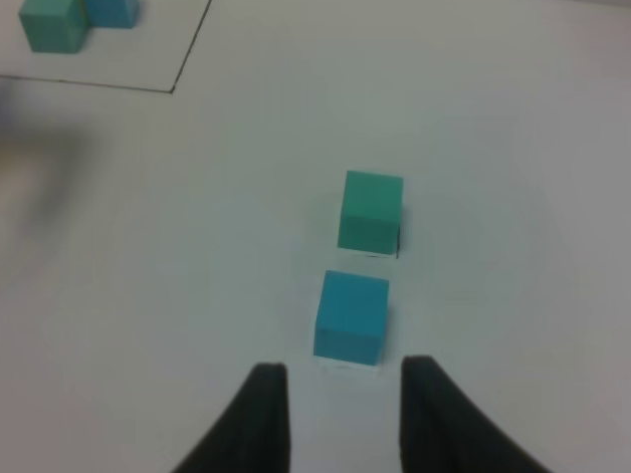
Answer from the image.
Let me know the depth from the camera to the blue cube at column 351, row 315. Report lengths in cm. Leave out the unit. 36.4
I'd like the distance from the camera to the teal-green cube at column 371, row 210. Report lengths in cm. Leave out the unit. 41.4
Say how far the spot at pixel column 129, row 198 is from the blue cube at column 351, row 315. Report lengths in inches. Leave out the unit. 8.1
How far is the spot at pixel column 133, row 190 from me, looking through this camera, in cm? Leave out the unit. 47.1
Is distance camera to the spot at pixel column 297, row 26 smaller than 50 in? Yes.
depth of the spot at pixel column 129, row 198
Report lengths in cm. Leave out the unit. 46.5
